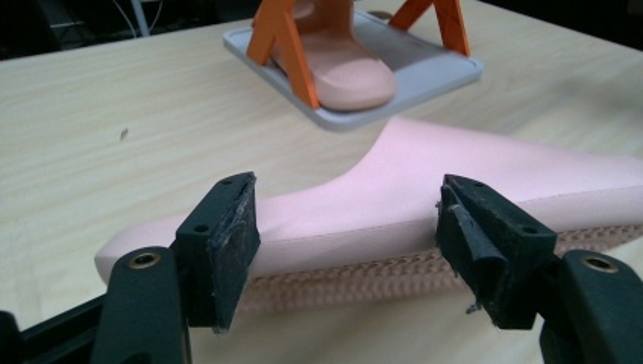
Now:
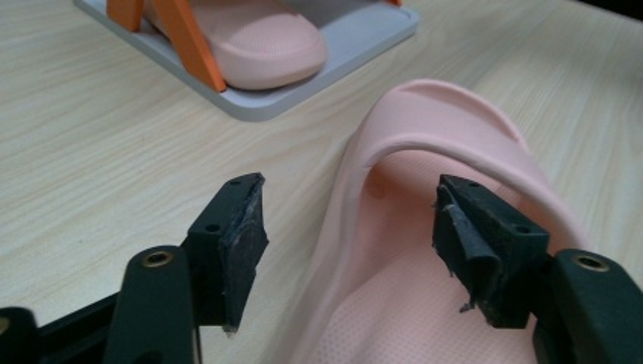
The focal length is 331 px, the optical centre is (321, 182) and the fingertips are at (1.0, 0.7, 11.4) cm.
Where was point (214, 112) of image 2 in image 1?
[308, 123]
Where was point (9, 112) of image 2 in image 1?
[184, 110]
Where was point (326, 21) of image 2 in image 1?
[401, 66]
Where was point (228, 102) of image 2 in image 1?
[319, 117]
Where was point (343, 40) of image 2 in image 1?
[413, 80]
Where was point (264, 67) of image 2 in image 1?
[348, 94]
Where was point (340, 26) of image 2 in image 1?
[413, 69]
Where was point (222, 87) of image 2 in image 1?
[316, 106]
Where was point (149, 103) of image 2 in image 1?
[266, 113]
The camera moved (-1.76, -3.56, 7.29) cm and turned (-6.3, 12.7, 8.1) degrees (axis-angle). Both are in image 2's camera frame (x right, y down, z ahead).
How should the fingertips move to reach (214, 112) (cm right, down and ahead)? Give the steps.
In image 1: (308, 123)
Lens distortion: small
Without the rotation = (308, 123) rotated by (6.3, -12.7, -8.1) degrees = (220, 90)
Parallax in y = 90 − 112 = -22 px
Pixels from centre = 90 − 182 = -92 px
Depth = (focal length × move down − pixels from centre × move ahead) / parallax = (331 × (-3.56) − (-92) × 7.29) / (-22) = (-1178.36 − (-670.68)) / (-22) = -507.68 / (-22) = 23.1 cm
Right of the camera = (x − centre x) × depth / focal length = (214 − 321) × 23.1 / 331 = -7.5 cm
Down from the camera = (y − centre y) × depth / focal length = (112 − 182) × 23.1 / 331 = -4.9 cm
From the fingertips = (right, down, depth) − fingertips = (-7.5, -4.9, 23.1) − (1.0, 0.7, 11.4) = (-8.5, -5.6, 11.7) cm
Between the fingers? no
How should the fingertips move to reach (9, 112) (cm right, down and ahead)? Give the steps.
In image 1: (184, 110)
Lens distortion: small
Without the rotation = (184, 110) rotated by (6.3, -12.7, -8.1) degrees = (68, 87)
Parallax in x = 68 − 9 = 59 px
Pixels from centre = 68 − 321 = -253 px
Depth = (focal length × move right − pixels from centre × move ahead) / parallax = (331 × (-1.76) − (-253) × 7.29) / 59 = (-582.56 − (-1844.37)) / 59 = 1261.81 / 59 = 21.4 cm
Right of the camera ≈ -20.4 cm
Down from the camera ≈ -4.5 cm
From the fingertips = (right, down, depth) − fingertips = (-20.4, -4.5, 21.4) − (1.0, 0.7, 11.4) = (-21.4, -5.2, 10.0) cm
Between the fingers? no
